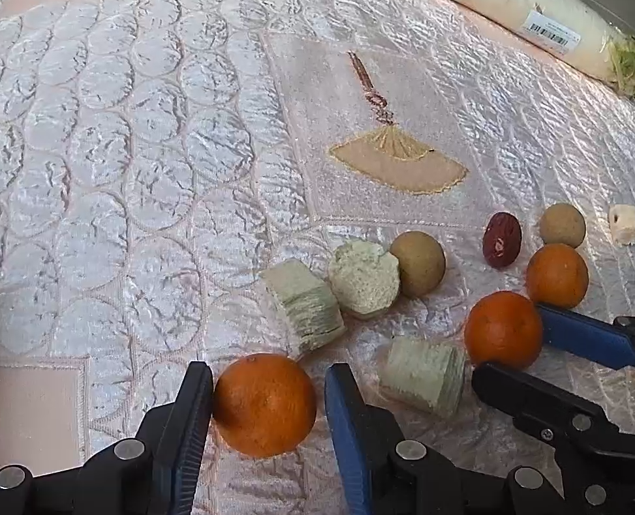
distance camera to the small orange seen at (265, 403): 108mm
Distance (the small orange seen at (265, 403), the surface at (414, 42)): 256mm
measured depth of the surface at (445, 104): 226mm
estimated depth of the surface at (237, 328): 138mm
straight-line distance the surface at (452, 81) to the surface at (72, 82): 231mm
the surface at (585, 88) depth estimate: 313mm
